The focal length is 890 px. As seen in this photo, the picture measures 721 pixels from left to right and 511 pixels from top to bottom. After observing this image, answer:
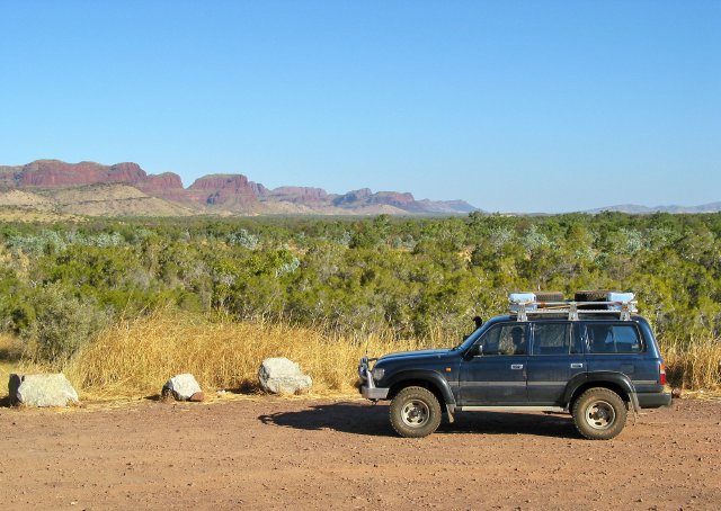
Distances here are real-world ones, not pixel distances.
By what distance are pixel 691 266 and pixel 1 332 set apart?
63.2 feet

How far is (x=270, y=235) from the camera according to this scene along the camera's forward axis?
69.9m

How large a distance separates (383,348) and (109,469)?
6.83m

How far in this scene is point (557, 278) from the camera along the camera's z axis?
23969 mm

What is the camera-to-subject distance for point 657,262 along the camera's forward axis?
88.3 feet

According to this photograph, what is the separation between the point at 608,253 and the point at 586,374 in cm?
2627

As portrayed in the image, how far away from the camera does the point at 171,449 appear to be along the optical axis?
32.4 ft

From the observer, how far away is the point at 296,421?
11.5 meters

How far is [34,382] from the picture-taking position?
488 inches

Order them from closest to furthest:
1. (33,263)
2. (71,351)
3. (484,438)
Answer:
(484,438) → (71,351) → (33,263)

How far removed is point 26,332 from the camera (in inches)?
758

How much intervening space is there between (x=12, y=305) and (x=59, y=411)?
11.1m

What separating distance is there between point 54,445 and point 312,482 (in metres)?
3.43

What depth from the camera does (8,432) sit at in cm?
1084

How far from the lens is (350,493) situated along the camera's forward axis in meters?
8.14

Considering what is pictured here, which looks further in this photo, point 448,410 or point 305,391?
point 305,391

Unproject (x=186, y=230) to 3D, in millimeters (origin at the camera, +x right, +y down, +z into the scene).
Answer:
(-15097, -2199, 77312)

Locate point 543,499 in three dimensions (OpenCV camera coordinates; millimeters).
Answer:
(1617, 2155, 7875)

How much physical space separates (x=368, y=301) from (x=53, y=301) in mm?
7781

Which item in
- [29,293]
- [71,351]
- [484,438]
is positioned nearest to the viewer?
[484,438]

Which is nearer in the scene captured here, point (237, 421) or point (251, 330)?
point (237, 421)

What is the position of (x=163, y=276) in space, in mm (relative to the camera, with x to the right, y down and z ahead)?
(-6568, 696, 29781)

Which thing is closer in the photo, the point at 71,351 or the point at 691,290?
the point at 71,351
